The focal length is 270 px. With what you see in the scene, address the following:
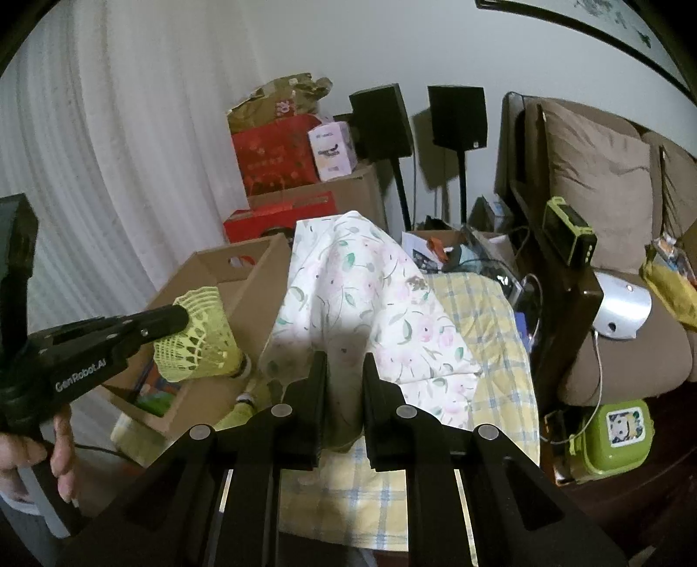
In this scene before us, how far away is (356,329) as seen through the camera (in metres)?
0.108

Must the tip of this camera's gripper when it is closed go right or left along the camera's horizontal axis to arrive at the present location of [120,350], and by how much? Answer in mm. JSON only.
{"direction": "left", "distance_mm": 111}

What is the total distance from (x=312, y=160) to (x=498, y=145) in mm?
736

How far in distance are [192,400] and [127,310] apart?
1.439ft

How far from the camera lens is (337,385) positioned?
3.89 inches

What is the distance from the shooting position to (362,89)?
2.592 ft

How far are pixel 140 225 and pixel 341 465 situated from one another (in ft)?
1.748

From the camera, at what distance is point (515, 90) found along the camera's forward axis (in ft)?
2.091

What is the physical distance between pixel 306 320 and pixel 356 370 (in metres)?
0.040

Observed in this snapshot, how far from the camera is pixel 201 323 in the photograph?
0.574 ft

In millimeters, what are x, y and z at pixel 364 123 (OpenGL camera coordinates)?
(66, 476, -664)

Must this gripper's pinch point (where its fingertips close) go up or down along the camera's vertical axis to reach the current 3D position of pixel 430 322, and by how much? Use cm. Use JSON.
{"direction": "up", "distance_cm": 2.0}

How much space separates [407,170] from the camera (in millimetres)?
982

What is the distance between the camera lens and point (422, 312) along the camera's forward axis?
128 millimetres

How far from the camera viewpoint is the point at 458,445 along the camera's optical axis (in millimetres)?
62

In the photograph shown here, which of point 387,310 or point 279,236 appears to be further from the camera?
point 279,236

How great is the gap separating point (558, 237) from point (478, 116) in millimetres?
505

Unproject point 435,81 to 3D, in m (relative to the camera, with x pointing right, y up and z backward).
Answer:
(0.343, 0.758, -0.714)

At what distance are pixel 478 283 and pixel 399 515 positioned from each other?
34.6 cm

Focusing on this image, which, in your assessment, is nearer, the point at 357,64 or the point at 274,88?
the point at 274,88

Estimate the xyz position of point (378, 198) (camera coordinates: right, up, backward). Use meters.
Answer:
(0.122, 0.304, -0.853)

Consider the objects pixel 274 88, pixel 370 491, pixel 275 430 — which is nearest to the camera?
pixel 275 430

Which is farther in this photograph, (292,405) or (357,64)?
(357,64)

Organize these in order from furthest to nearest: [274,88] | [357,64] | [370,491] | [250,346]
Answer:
[357,64] → [274,88] → [250,346] → [370,491]

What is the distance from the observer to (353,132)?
78.7 cm

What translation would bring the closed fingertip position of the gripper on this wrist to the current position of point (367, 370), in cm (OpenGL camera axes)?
(0.9, 0.6, 3.0)

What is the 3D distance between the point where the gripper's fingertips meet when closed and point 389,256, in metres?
0.059
